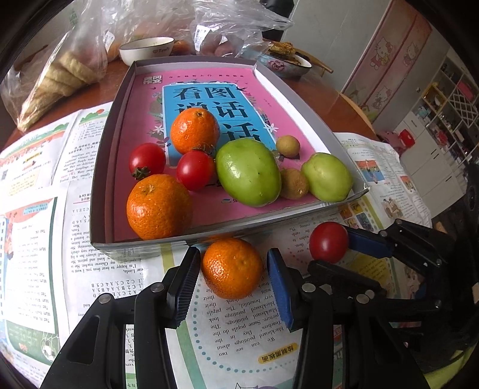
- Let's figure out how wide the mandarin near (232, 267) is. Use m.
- 0.038 m
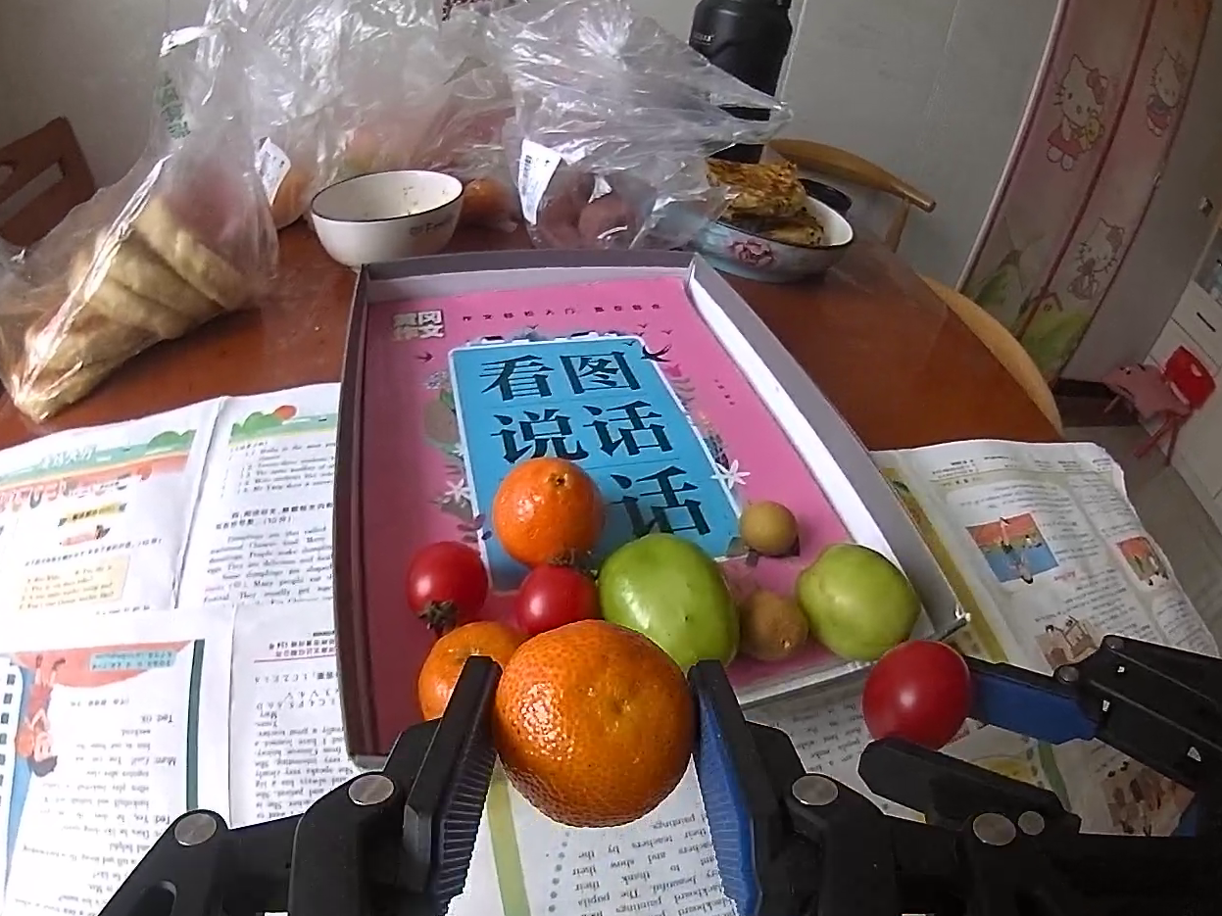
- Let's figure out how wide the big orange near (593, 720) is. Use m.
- 0.036 m
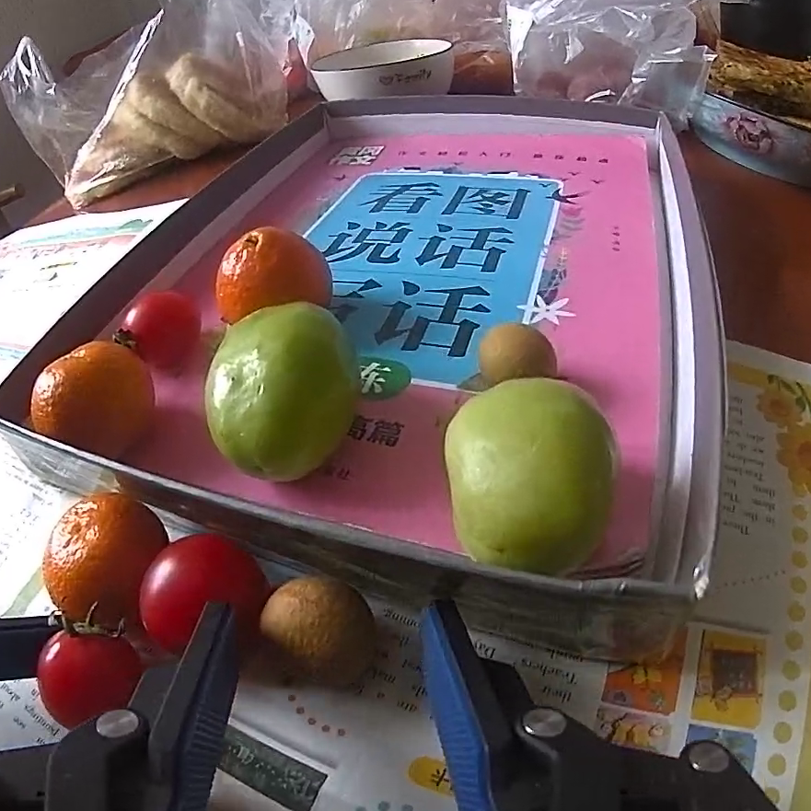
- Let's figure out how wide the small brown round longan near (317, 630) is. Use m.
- 0.028 m
